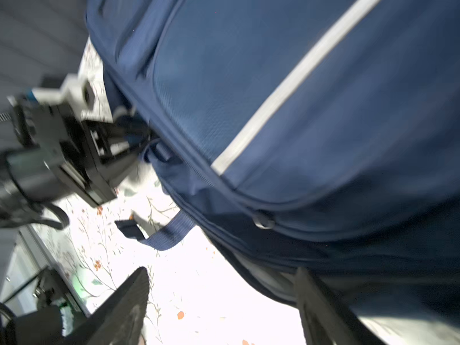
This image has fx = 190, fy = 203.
The student bag at 315,119 lies to the gripper's right.
